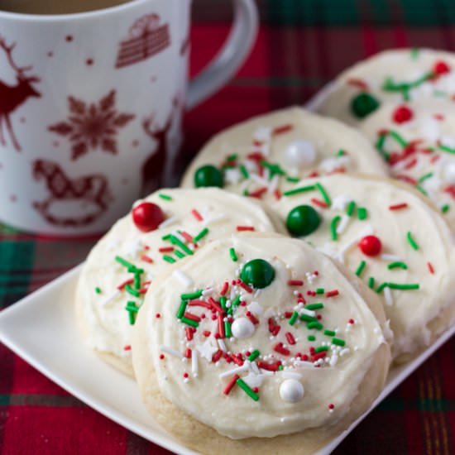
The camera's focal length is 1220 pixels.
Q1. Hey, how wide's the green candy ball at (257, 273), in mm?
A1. 10 mm

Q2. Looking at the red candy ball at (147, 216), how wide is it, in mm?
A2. 10 mm

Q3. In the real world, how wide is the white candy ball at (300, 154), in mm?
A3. 11 mm

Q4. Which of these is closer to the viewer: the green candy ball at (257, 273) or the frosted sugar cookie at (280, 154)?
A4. The green candy ball

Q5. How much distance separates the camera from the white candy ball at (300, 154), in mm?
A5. 430 mm

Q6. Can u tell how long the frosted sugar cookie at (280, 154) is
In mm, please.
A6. 65 mm

